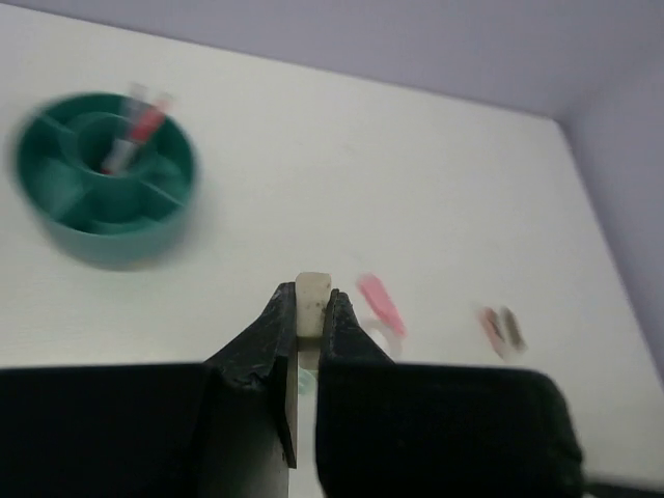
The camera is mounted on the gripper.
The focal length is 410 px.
Looking at this photo, is the white desk @ (x=343, y=176) or the round teal plastic desk organizer @ (x=105, y=202) farther from where the picture was taken?
The white desk.
checking depth order, the point at (x=187, y=57) or the small beige eraser-like block @ (x=312, y=288) nearer the camera?
The small beige eraser-like block @ (x=312, y=288).
The point at (x=477, y=256) nearer to the lens than the point at (x=98, y=73)?
Nope.
Tell me the distance between the camera and the point at (x=189, y=186).
15 inches.
Which sits in front relative to the camera, the point at (x=154, y=62) or the point at (x=609, y=70)?
The point at (x=154, y=62).
Depth reading at the point at (x=355, y=267)?
21 inches.
